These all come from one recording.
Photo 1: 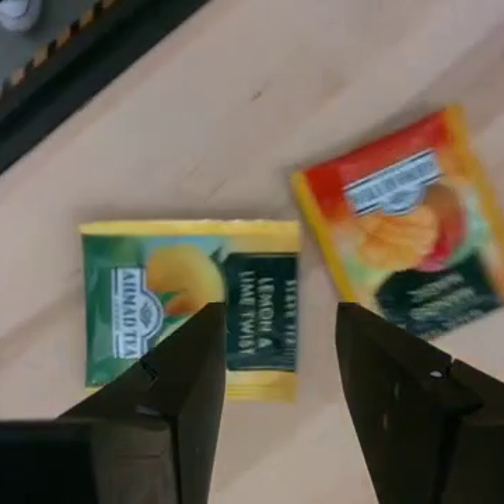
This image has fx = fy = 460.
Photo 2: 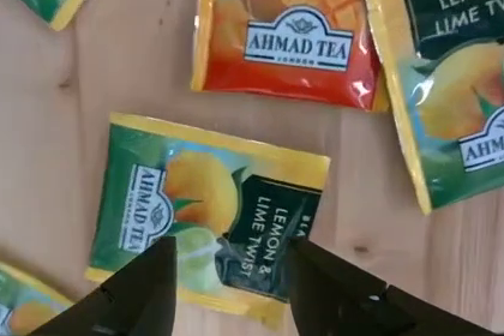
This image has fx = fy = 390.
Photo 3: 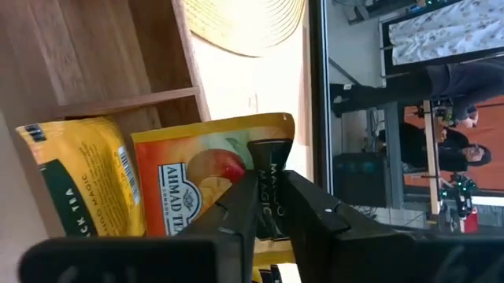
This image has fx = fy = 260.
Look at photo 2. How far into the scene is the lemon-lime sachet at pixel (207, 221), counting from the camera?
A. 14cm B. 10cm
A.
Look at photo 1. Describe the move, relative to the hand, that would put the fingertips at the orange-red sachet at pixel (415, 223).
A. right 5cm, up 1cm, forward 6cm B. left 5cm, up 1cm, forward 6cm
A.
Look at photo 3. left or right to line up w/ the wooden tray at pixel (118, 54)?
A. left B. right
A.
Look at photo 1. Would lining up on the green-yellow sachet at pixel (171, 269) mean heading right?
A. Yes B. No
B.
